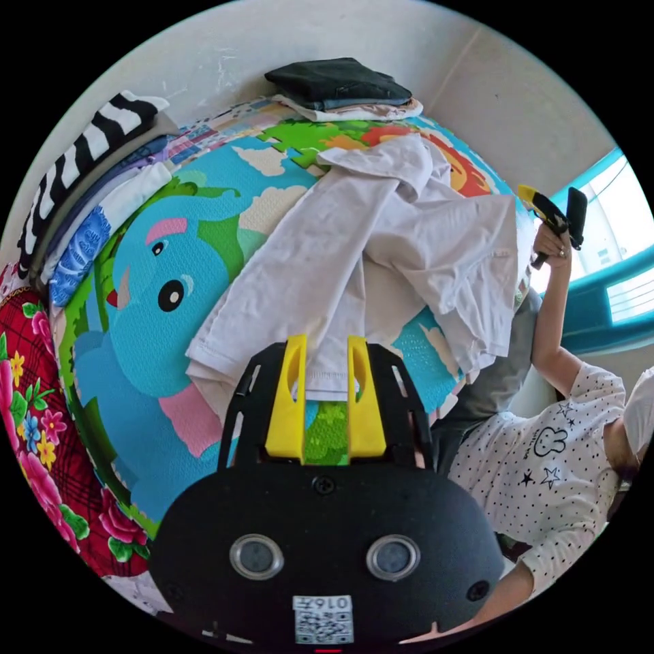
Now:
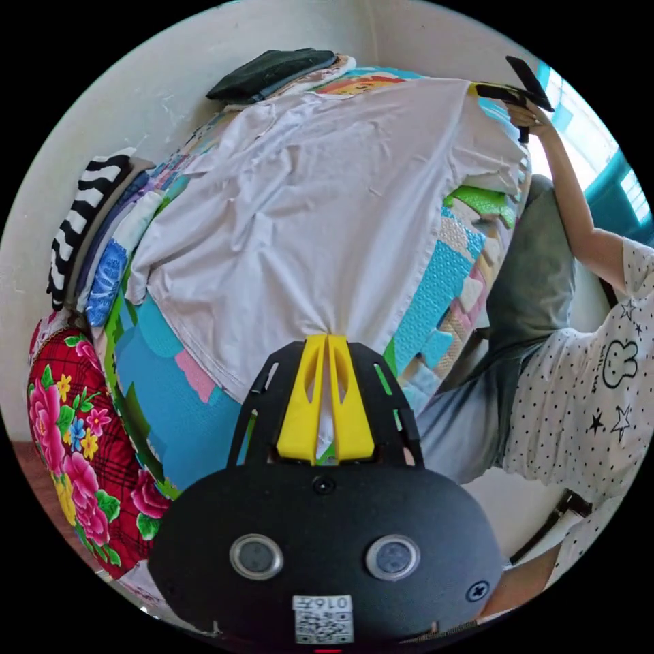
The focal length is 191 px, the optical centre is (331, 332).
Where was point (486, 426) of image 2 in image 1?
hidden
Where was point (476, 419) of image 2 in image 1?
hidden
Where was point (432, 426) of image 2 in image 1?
hidden
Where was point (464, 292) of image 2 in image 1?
[443, 405]
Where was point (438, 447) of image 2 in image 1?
hidden
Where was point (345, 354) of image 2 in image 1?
moved
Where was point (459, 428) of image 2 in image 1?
hidden
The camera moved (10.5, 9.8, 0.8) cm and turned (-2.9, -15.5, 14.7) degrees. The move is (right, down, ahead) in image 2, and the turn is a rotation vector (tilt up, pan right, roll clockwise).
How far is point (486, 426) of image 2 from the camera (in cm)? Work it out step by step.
Match in image 1: hidden, so can't triangulate
Estimated depth ≈ 31.8 cm
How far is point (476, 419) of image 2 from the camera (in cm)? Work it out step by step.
Match in image 1: hidden, so can't triangulate
Estimated depth ≈ 33.6 cm
